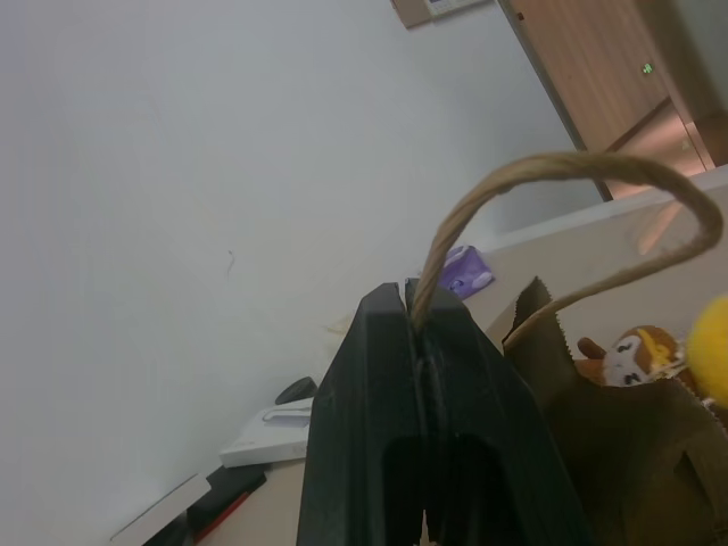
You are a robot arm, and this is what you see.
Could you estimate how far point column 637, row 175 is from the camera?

64 millimetres

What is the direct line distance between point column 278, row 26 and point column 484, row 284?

593 millimetres

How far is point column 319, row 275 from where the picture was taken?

762 millimetres

